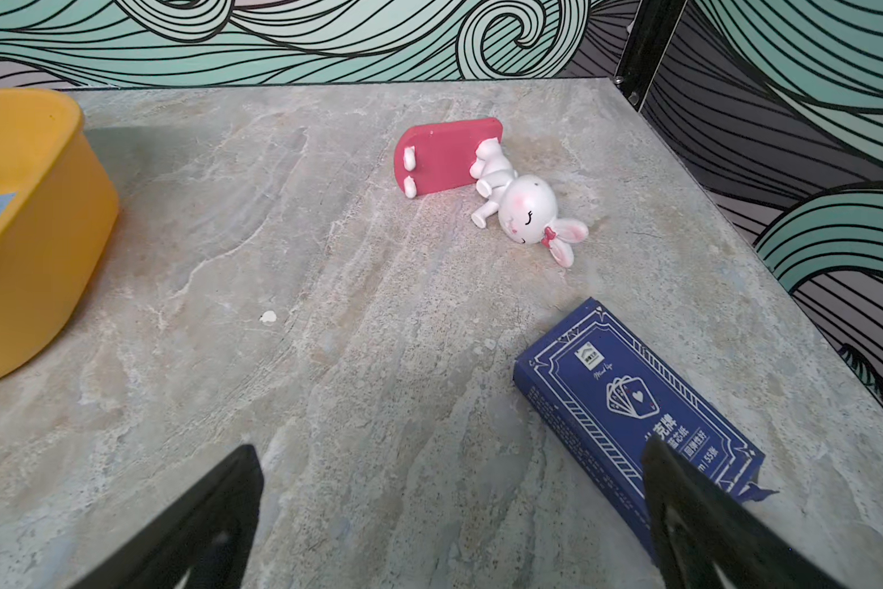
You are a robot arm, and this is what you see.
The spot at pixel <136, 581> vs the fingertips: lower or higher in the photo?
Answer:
The spot at pixel <136, 581> is lower in the photo.
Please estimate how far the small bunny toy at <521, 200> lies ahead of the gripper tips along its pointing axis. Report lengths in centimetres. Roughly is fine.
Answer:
About 17 cm, forward only.
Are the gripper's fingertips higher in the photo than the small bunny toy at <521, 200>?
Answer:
No.
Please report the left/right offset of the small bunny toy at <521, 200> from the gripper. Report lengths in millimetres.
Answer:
Best guess: 49 mm to the right.
